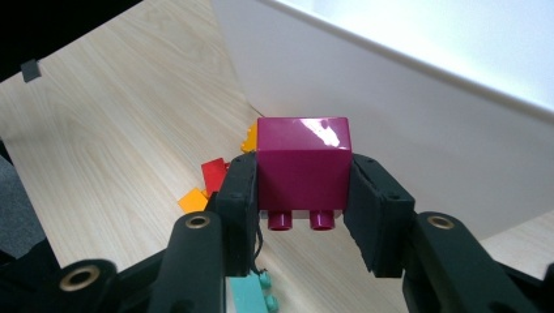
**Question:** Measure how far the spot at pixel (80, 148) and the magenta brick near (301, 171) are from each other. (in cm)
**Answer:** 30.7 cm

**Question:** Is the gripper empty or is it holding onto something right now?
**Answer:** Holding something

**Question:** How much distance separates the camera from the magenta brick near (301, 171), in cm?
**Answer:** 9.4 cm

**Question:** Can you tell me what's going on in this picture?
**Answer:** A black two-fingered gripper is holding a magenta toy brick above a light wood surface, with a few other colourful blocks and a large white container or panel nearby.

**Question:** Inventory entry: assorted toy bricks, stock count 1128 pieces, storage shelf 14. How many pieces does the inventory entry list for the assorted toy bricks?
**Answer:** 1128 pieces

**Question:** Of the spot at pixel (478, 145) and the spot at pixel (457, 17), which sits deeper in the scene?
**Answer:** the spot at pixel (457, 17)

